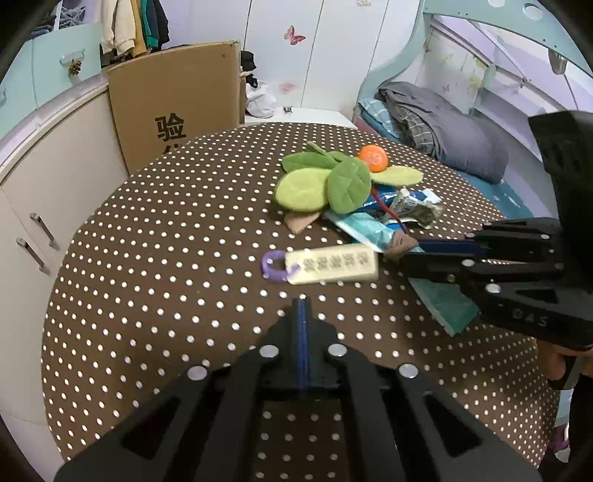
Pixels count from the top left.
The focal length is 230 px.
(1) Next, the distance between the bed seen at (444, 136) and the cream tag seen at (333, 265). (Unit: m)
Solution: Roughly 1.135 meters in a straight line.
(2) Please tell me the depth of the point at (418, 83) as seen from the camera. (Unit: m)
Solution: The depth is 1.141 meters.
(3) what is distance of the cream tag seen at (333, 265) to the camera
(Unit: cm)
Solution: Its depth is about 14.1 centimeters.
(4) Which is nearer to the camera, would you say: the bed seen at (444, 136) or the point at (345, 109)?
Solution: Looks like the bed seen at (444, 136).
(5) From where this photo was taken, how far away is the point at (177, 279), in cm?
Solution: Maybe 12.8 centimeters.
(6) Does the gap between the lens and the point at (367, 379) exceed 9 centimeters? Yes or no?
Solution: no
